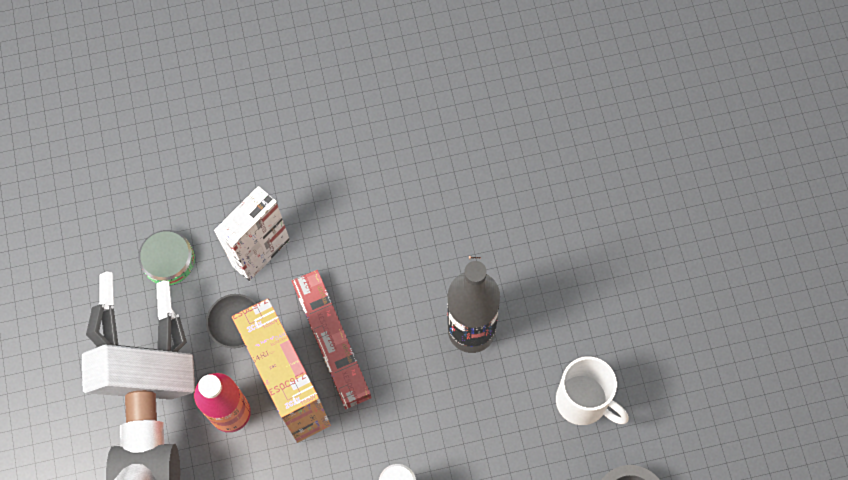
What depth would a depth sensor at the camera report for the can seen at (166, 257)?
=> 2.05 metres.
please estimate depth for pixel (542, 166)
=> 2.13 metres.
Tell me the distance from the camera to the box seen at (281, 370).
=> 1.82 metres.
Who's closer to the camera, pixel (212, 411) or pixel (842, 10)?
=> Pixel (212, 411).
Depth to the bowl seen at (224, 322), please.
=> 2.04 metres.
